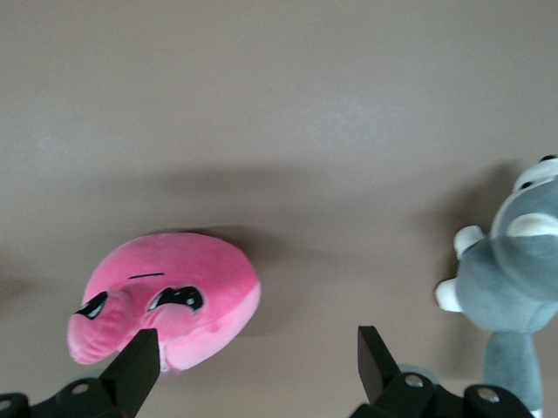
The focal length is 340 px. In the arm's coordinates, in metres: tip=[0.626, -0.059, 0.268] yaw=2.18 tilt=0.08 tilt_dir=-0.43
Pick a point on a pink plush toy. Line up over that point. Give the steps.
Pink plush toy: pixel (187, 285)
Going straight down, the gripper lands at: (286, 223)
Gap right in the picture ≈ -0.080 m
Gap up in the picture ≈ -0.027 m
Picture right, in the arm's axes = (cos(yaw), sin(yaw)) = (cos(2.18), sin(2.18)) = (-0.572, 0.820)
Picture up, in the arm's axes = (-sin(yaw), cos(yaw)) = (-0.820, -0.572)
Move = gap right · picture right + gap up · picture up = -0.080 · (-0.572, 0.820) + (-0.027) · (-0.820, -0.572) = (0.068, -0.050) m
Goal = tip + move = (0.626, -0.059) + (0.068, -0.050) = (0.694, -0.109) m
Length of the move = √(0.068² + (-0.050)²) = 0.084 m
Lined up already (within 0.02 m)? 0.084 ≥ 0.02, so no
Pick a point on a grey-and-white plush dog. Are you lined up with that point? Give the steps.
Grey-and-white plush dog: pixel (504, 286)
Going straight down, the gripper lands at: (286, 223)
Gap right in the picture ≈ 0.225 m
Gap up in the picture ≈ -0.048 m
Picture right, in the arm's axes = (cos(yaw), sin(yaw)) = (cos(2.18), sin(2.18)) = (-0.572, 0.820)
Picture up, in the arm's axes = (-sin(yaw), cos(yaw)) = (-0.820, -0.572)
Move = gap right · picture right + gap up · picture up = 0.225 · (-0.572, 0.820) + (-0.048) · (-0.820, -0.572) = (-0.089, 0.212) m
Goal = tip + move = (0.626, -0.059) + (-0.089, 0.212) = (0.537, 0.153) m
Length of the move = √((-0.089)² + 0.212²) = 0.230 m
Lined up (within 0.02 m)? 0.230 ≥ 0.02, so no
